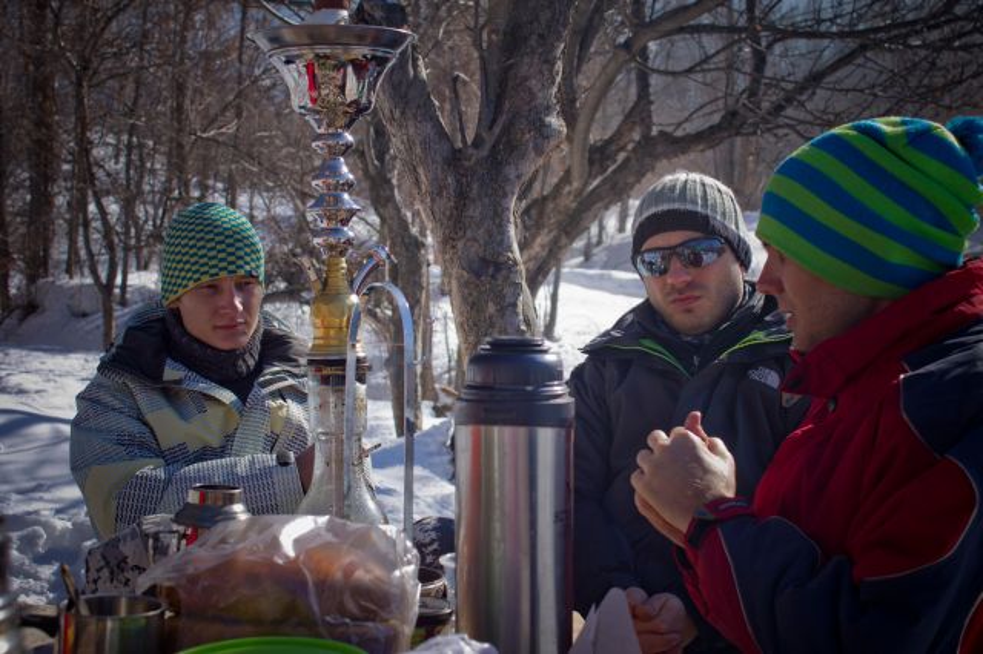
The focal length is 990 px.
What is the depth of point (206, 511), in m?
1.36
